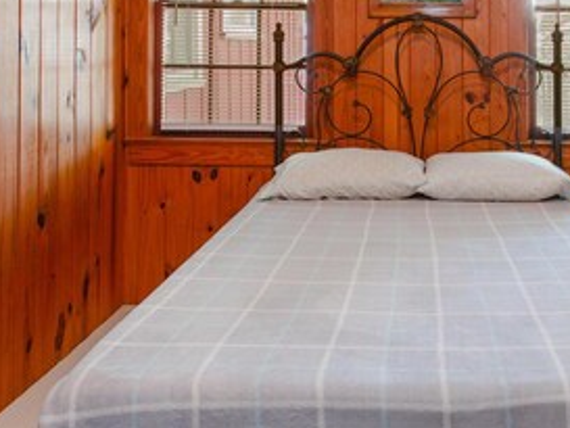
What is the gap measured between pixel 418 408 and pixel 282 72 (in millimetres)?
2690

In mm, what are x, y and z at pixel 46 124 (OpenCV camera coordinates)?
(-846, -316, 2915)

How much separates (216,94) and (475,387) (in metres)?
2.87

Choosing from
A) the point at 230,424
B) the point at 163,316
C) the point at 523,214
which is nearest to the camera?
the point at 230,424

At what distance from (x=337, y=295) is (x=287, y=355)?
1.30 feet

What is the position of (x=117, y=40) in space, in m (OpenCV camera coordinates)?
(-0.74, -0.77, 3.68)

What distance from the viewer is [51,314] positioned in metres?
2.95

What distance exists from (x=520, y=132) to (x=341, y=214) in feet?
4.32

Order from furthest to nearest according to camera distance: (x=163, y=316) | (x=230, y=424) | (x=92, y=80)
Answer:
(x=92, y=80)
(x=163, y=316)
(x=230, y=424)

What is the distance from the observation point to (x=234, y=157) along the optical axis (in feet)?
12.0

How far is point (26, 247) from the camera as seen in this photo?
273 cm

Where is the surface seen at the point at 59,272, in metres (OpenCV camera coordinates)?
(-0.85, 0.22, 3.04)

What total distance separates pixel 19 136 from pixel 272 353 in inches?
68.4

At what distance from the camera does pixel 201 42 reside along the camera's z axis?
380 centimetres

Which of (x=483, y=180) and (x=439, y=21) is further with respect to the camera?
(x=439, y=21)

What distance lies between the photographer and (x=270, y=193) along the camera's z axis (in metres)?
3.02

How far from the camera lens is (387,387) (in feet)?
3.69

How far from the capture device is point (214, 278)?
1.76m

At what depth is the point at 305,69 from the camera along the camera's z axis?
12.2 feet

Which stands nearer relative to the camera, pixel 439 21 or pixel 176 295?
pixel 176 295

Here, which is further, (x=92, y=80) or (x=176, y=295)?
(x=92, y=80)

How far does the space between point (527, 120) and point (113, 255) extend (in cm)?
198

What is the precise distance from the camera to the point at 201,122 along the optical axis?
12.6ft
